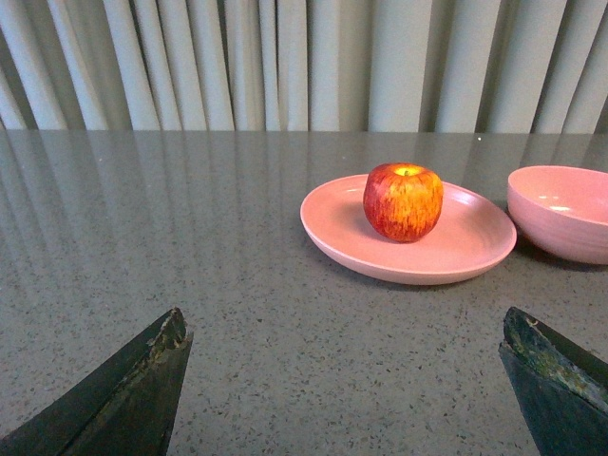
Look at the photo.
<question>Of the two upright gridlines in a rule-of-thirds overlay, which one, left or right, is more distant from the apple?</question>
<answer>left</answer>
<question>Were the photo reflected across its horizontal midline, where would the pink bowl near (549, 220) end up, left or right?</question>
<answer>right</answer>
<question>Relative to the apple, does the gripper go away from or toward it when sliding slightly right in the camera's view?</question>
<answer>toward</answer>
